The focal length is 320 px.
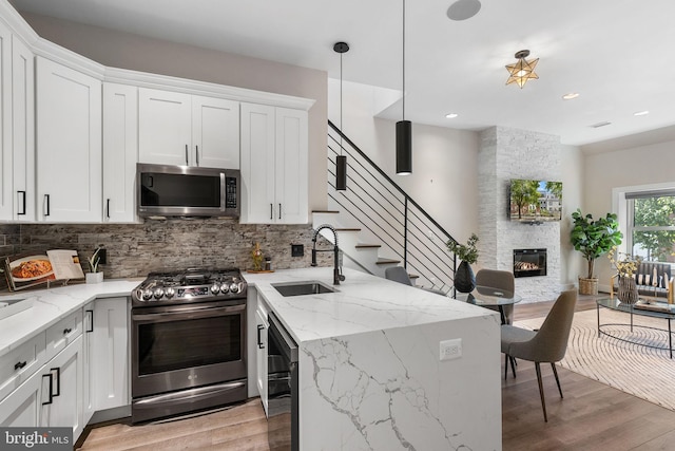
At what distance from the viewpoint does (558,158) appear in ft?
19.7

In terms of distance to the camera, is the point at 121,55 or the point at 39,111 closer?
the point at 39,111

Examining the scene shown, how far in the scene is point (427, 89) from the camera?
13.1 feet

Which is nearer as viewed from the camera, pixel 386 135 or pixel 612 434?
pixel 612 434

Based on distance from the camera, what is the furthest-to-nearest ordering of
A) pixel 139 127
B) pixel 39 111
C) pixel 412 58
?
1. pixel 412 58
2. pixel 139 127
3. pixel 39 111

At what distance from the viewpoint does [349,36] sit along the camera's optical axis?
2.85 metres

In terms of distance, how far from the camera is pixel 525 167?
5688mm

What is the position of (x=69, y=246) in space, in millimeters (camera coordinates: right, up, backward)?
(-2221, -175, -2625)

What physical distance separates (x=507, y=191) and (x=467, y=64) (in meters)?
2.88

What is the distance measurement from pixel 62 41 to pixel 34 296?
2.07m

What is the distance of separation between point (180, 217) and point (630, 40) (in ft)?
14.3

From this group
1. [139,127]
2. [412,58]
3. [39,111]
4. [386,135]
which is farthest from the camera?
[386,135]

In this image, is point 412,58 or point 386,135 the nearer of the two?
point 412,58

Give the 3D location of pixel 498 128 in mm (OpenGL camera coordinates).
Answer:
(2770, 1671, -5465)

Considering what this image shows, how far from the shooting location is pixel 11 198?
6.20ft

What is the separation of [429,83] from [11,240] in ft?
14.0

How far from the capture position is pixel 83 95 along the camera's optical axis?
2326 millimetres

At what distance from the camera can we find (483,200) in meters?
5.73

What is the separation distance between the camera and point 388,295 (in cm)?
210

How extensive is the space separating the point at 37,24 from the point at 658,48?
5.51m

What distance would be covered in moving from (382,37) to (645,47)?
253 centimetres

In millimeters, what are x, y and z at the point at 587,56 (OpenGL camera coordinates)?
(2522, 1699, -3195)

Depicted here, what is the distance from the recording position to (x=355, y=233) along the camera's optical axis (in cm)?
386
